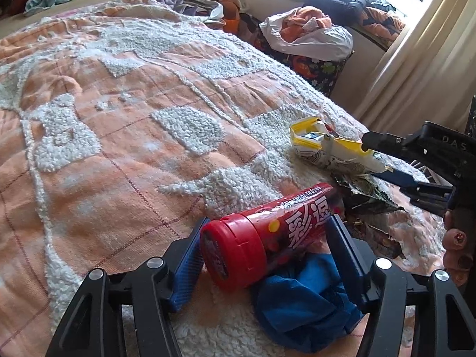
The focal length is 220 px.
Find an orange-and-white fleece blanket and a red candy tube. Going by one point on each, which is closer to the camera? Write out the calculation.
Orange-and-white fleece blanket: pixel (127, 115), depth ~ 13.5 cm
Red candy tube: pixel (267, 237), depth ~ 9.3 cm
Comparison: 9.3 < 13.5
Closer to the camera: red candy tube
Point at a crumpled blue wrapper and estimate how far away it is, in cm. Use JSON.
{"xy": [302, 311], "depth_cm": 8.1}
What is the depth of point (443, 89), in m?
0.90
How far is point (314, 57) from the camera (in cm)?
90.5
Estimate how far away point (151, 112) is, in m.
0.15
